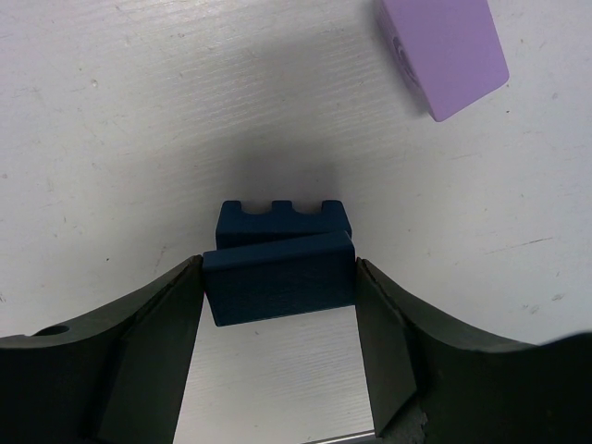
(1) Horizontal direction for moving the dark blue block @ (301,275) to the purple block @ (445,45)? (left/right)
Solution: Right
(2) If the robot picked up the purple block @ (445,45), which way would it have to carry it in the image to reach the dark blue block @ (301,275), down or up?
Solution: Down
(3) Would the gripper fingertips undershoot the purple block @ (445,45) given a forward move of 10 cm?
Solution: Nope
